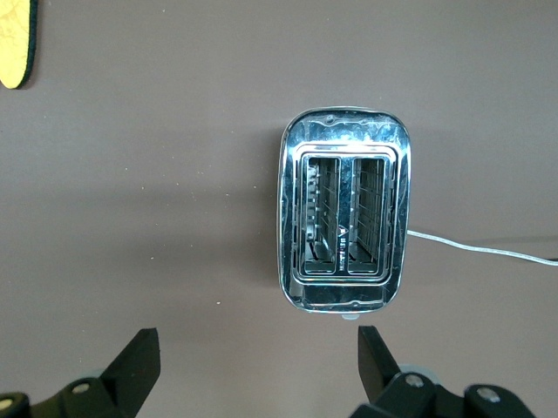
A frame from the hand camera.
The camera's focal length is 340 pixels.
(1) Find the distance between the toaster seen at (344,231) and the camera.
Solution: About 402mm.
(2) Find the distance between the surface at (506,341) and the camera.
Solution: About 621mm.
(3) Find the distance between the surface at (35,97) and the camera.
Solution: About 547mm.
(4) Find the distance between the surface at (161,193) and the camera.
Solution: About 570mm.
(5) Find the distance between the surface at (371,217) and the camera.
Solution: About 446mm.
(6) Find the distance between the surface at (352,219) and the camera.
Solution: About 407mm.
